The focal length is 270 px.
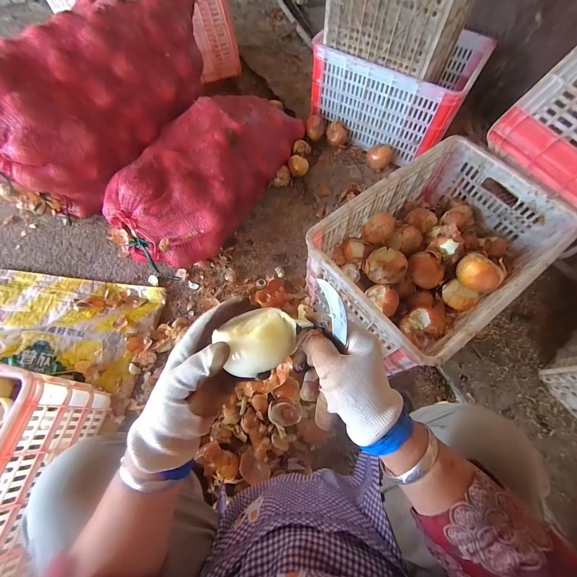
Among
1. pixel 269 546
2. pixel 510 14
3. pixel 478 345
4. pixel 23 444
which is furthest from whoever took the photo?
pixel 510 14

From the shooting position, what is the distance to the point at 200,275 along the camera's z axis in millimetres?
893

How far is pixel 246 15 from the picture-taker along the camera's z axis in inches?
66.45

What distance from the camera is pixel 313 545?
303mm

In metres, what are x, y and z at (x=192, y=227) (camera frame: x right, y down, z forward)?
(-0.268, -0.169, 0.763)

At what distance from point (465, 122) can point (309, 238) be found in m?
1.165

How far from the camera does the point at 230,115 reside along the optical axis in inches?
33.20

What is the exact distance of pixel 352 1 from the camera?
2.585 feet

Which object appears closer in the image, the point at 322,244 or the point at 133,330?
the point at 322,244

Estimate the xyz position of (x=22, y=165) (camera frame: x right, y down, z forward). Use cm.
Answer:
(-66.3, -30.8, 68.1)

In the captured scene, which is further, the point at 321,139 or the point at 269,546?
the point at 321,139

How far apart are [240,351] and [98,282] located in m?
0.840

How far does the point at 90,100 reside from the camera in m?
0.715

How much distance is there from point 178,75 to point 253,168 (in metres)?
0.415

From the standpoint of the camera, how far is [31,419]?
493 mm

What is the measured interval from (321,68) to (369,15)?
0.204 meters

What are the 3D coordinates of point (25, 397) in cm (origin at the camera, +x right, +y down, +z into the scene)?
(-44.4, 18.4, 46.1)

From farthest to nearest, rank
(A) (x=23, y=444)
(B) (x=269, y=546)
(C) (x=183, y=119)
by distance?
(C) (x=183, y=119) > (A) (x=23, y=444) > (B) (x=269, y=546)

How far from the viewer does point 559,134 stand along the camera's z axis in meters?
0.553

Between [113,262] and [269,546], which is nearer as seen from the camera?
[269,546]

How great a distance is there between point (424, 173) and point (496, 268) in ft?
1.053

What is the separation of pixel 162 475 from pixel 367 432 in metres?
0.196

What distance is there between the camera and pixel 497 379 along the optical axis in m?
0.715
